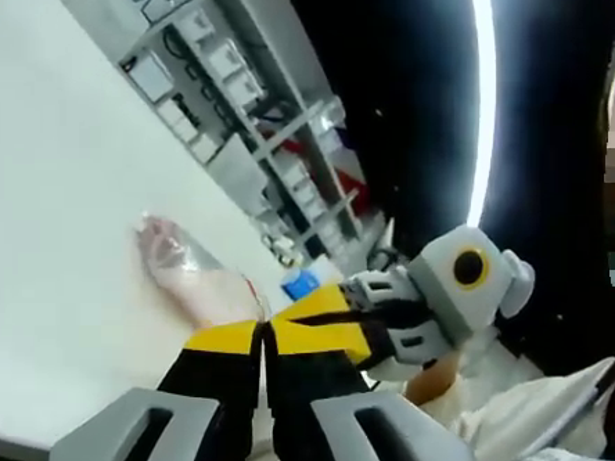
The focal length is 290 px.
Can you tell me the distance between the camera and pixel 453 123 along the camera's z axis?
2655mm

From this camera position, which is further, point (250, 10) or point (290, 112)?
point (290, 112)

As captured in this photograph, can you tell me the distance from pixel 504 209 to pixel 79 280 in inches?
144.23

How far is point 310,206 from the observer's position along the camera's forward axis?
3873 mm

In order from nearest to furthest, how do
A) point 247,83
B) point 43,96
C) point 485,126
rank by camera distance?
point 43,96
point 485,126
point 247,83

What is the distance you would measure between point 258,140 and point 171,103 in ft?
2.985

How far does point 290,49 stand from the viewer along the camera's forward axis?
3018 mm

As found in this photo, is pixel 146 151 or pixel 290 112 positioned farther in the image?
pixel 290 112

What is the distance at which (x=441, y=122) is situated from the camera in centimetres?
279.0

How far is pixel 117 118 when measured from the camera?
0.322m

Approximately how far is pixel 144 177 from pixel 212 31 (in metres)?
2.370

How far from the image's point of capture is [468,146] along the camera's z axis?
107.50 inches

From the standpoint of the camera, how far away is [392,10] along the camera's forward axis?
6.493 feet

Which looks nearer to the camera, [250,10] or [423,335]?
[423,335]

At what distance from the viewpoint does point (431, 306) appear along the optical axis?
21.7 cm

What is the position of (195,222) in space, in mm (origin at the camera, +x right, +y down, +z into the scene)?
(-140, -9, 354)

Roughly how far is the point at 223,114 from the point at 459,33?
8.329 feet

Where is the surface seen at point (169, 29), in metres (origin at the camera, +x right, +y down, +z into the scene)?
(-1.180, -1.776, 1.969)

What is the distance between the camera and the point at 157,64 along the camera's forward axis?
6.184 feet

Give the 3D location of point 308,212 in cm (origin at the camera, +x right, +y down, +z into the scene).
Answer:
(1.0, -23.6, 390.4)

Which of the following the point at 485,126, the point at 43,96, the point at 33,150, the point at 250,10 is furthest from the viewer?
the point at 250,10

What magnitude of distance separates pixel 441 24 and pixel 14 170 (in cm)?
265.2

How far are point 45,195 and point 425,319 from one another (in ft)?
0.846
